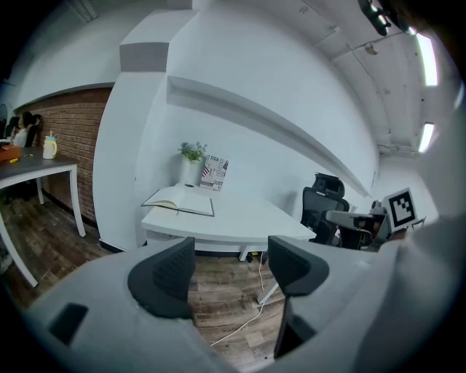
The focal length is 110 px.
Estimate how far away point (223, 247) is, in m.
1.067
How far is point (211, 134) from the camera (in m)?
0.808
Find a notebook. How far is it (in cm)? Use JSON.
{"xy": [172, 197], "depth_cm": 42.5}
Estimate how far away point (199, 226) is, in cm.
34.8
